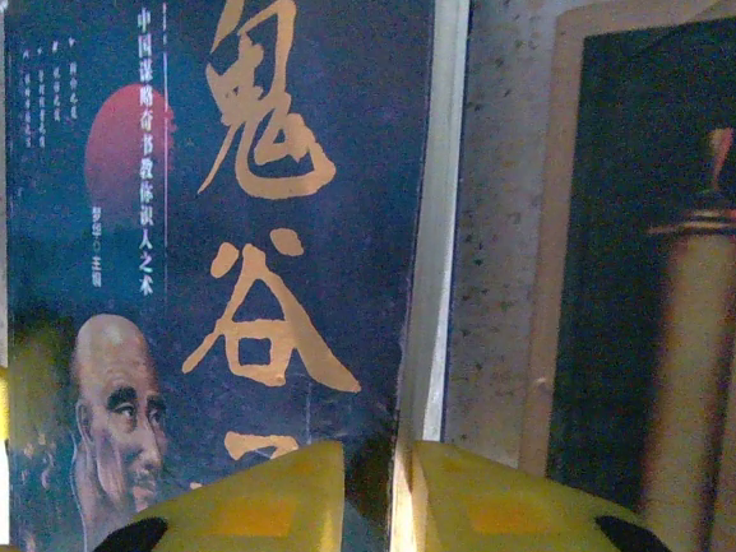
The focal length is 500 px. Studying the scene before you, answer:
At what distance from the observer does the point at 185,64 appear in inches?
4.34

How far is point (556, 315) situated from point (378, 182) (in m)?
0.042

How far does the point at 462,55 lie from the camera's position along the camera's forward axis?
108 mm

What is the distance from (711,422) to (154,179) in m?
0.122

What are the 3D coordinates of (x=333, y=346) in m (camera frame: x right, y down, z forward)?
(-0.006, 0.013, 0.093)

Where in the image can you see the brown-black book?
(648, 290)

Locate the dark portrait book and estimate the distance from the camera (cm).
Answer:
(216,225), 10.6 cm

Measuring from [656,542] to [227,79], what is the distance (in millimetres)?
106

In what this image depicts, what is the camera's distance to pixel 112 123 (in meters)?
0.124

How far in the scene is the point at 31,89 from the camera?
0.465ft

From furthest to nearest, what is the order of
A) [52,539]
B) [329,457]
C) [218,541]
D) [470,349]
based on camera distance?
[52,539] → [470,349] → [329,457] → [218,541]

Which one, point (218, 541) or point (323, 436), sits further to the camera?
point (323, 436)

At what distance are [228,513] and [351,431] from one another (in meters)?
0.028

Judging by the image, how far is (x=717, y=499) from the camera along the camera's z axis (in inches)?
3.23

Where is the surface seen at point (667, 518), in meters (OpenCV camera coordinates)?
(0.052, 0.042, 0.086)

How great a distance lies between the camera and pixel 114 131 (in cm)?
12.4

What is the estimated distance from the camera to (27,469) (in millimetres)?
156

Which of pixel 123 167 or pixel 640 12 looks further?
pixel 123 167

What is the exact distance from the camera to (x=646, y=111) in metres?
0.085
